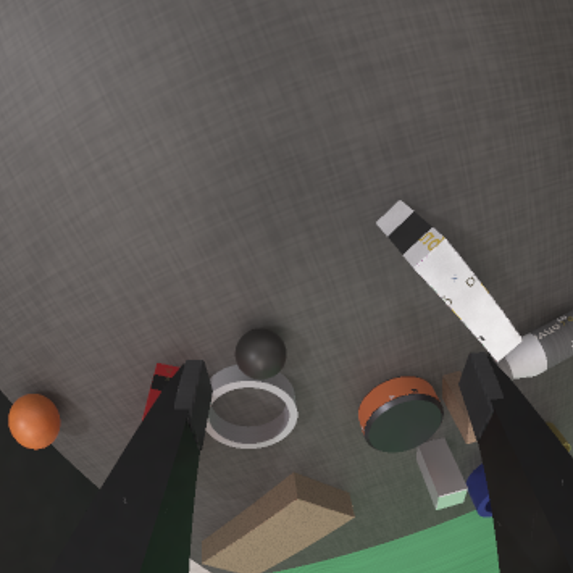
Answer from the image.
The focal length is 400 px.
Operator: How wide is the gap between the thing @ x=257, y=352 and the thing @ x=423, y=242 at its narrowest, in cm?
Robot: Approx. 11.8 cm
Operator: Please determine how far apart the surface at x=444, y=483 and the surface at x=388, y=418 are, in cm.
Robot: Approx. 11.7 cm
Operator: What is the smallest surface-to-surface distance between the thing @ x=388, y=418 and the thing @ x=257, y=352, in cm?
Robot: Approx. 10.3 cm
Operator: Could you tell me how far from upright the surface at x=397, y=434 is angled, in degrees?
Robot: Approx. 90 deg
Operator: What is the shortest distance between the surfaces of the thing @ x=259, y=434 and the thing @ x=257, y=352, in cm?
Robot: Approx. 0.6 cm
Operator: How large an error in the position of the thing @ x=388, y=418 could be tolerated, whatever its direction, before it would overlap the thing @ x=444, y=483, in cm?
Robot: Approx. 4.0 cm
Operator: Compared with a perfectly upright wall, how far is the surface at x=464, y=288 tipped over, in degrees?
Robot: Approx. 90 deg
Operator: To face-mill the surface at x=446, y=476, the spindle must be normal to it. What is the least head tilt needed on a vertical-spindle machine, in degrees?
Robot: Approx. 90 deg
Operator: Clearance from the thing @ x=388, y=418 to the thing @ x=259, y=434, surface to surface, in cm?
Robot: Approx. 6.7 cm
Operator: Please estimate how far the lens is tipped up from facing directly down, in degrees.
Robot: Approx. 28 deg
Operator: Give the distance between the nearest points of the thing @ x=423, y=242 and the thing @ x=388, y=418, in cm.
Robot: Approx. 8.2 cm
